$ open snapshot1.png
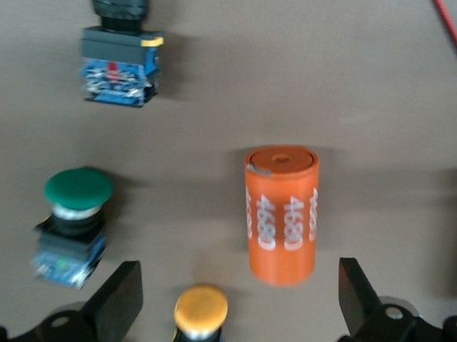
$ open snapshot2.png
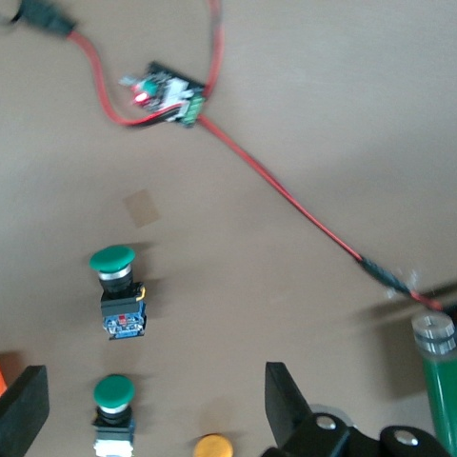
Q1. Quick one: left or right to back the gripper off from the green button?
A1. right

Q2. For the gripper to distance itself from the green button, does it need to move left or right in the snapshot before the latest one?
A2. right

